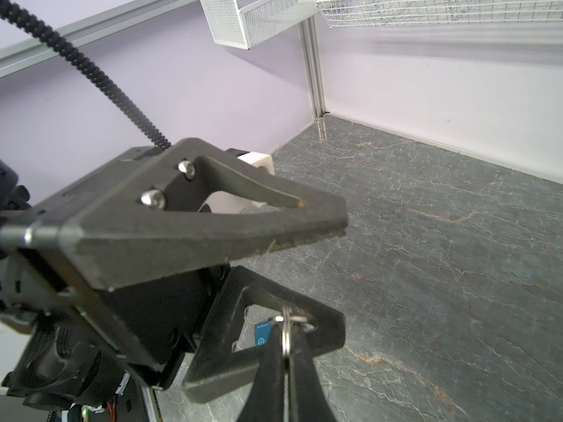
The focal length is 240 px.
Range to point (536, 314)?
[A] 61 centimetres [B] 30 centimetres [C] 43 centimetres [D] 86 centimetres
B
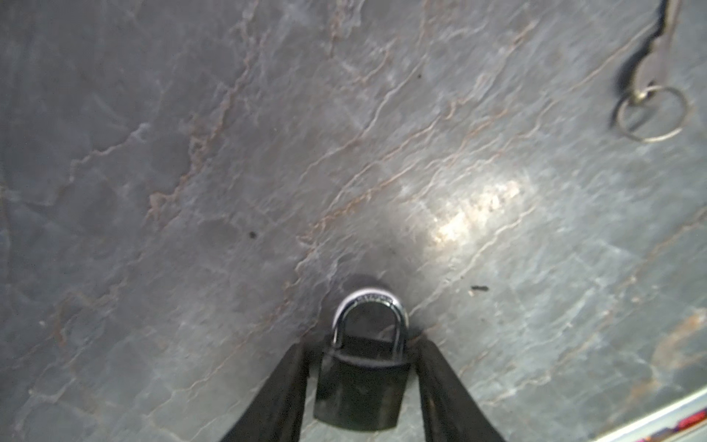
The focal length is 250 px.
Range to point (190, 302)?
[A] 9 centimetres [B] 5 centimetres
A
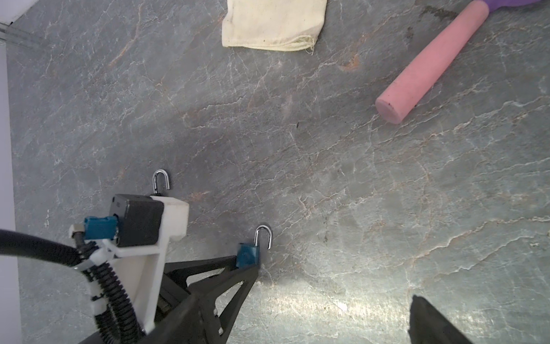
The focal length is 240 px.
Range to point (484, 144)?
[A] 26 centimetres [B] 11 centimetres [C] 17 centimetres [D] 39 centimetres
C
